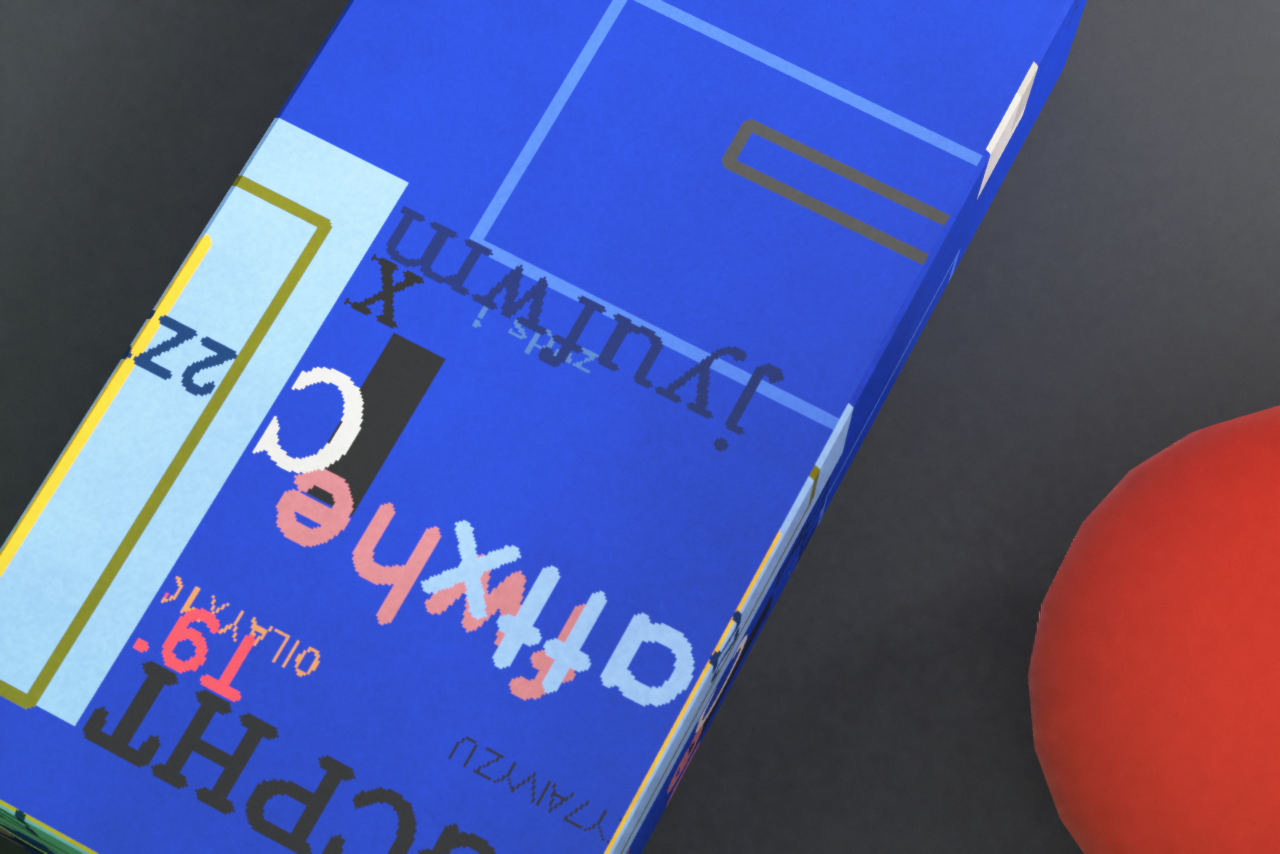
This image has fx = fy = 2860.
(1) Range to the point at (x=241, y=679)? Give it in m.
Solution: The point at (x=241, y=679) is at a depth of 0.357 m.
(2) Depth reading at the point at (x=1010, y=82)? Give it in m.
Solution: Along the camera's viewing axis, the point at (x=1010, y=82) is 0.385 m out.
(3) Quick one: depth of the point at (x=309, y=107)? Give it in m.
Solution: The z-distance from the camera to the point at (x=309, y=107) is 0.383 m.
(4) Can you tell how far the point at (x=842, y=105) is from the camera? Give it in m.
Solution: From the viewpoint of this photo, the point at (x=842, y=105) is 0.384 m away.
(5) Is the gap between the camera and the point at (x=1231, y=821) smaller than 0.19 m?
Solution: Nope.
(6) Tell me how far into the scene the point at (x=914, y=785) sits, measured from the camera. Give it in m.
Solution: Looking through the camera, the point at (x=914, y=785) is about 0.396 m away.
